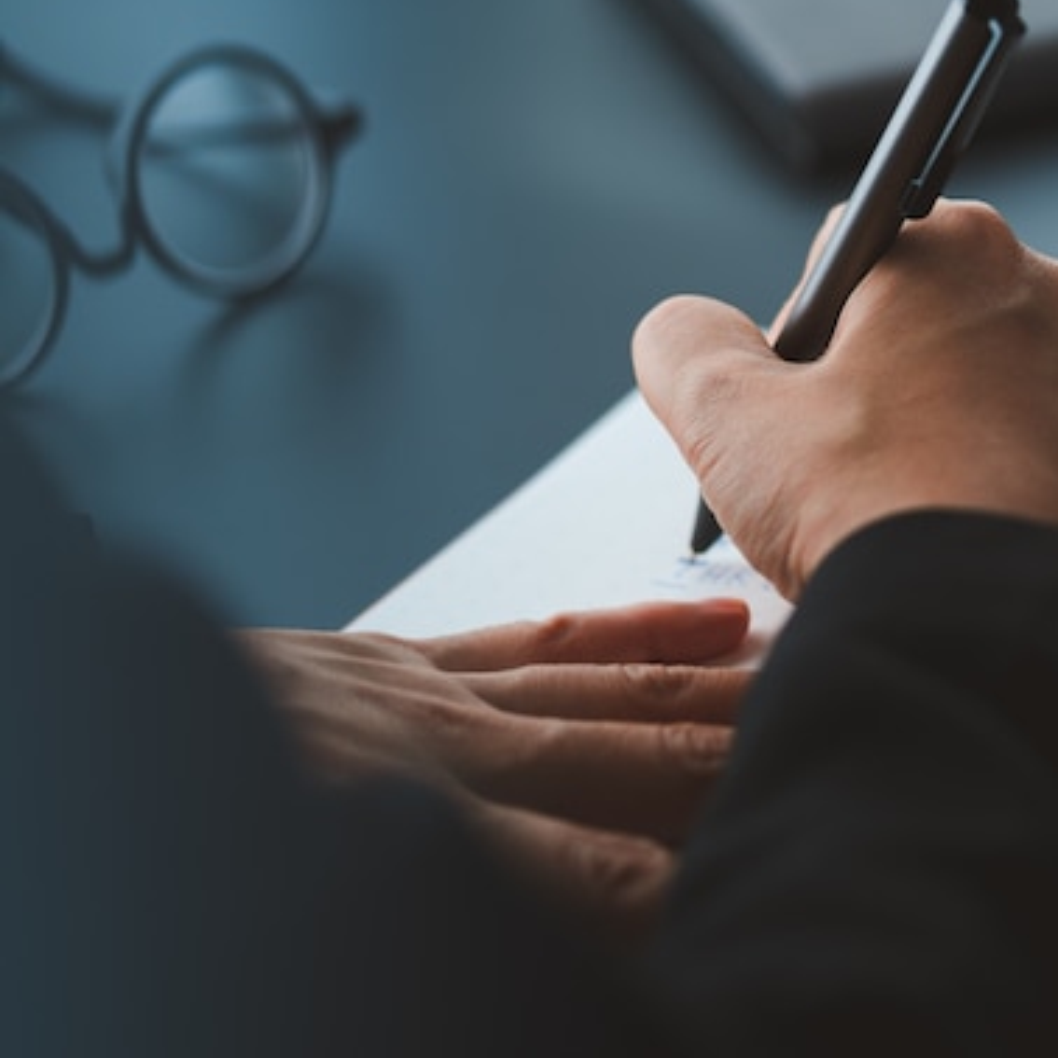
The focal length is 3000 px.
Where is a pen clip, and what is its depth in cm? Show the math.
Position in the image: (964, 116)
Edge pixels: (916, 216), (1009, 15)
Apparent size = √((1009 - 916)² + (216 - 15)²) = 221 px
Physical size ≈ 4.1 cm
Depth = focal length · physical size / apparent size = 3000 · 4.1 / 221 = 55.7 cm
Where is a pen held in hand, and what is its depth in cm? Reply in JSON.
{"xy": [908, 152], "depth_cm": 55.4}
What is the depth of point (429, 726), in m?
0.50
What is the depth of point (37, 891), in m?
0.36
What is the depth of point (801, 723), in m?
0.42
